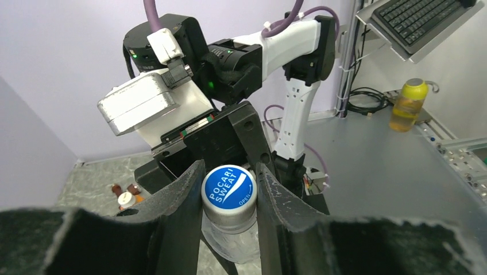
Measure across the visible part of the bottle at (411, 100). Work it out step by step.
Real size ~ 18.2 cm
Edges: (391, 128), (426, 81)
Apparent size = sqrt((426 - 391)**2 + (128 - 81)**2) = 59 px
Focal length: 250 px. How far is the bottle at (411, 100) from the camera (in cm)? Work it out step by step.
Depth = focal length * real size / apparent size = 250 * 18.2 / 59 = 77.1 cm
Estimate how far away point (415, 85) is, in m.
0.708
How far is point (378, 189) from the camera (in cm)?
68.0
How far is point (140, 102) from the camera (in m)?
0.149
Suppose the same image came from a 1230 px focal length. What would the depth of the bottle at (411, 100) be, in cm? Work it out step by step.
Depth = focal length * real size / apparent size = 1230 * 18.2 / 59 = 379.4 cm
